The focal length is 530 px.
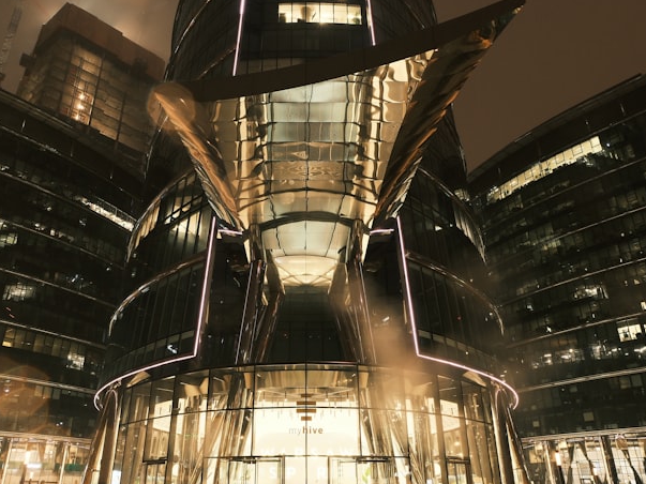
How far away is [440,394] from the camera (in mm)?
29361

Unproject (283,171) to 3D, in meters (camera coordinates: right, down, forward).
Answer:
(-1.68, -2.91, 22.01)

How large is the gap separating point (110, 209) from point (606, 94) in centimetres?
6591

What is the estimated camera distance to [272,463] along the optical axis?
80.7ft

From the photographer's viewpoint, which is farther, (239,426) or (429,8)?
(429,8)

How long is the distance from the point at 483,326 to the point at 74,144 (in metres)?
56.0

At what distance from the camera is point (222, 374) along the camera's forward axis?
2704 centimetres

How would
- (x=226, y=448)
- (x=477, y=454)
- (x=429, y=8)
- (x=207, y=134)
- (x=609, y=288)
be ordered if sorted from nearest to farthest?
(x=207, y=134) → (x=226, y=448) → (x=477, y=454) → (x=429, y=8) → (x=609, y=288)

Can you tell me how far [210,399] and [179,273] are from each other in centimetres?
921

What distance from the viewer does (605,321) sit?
6224 cm

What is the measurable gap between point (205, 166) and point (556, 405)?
5757 cm

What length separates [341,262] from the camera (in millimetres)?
27899

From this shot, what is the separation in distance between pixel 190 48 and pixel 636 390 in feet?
185

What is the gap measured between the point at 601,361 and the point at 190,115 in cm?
5914

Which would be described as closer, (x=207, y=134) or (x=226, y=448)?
(x=207, y=134)

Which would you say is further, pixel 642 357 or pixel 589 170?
pixel 589 170

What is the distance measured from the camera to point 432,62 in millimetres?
17731

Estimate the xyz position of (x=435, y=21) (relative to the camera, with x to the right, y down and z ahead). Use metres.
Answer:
(10.46, -20.56, 50.36)

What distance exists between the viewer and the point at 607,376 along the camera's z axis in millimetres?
59964

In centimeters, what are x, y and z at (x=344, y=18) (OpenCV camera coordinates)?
(149, -1604, 3851)

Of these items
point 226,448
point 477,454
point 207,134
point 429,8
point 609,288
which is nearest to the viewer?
point 207,134

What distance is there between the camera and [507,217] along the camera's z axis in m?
78.1

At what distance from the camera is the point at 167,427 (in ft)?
91.7
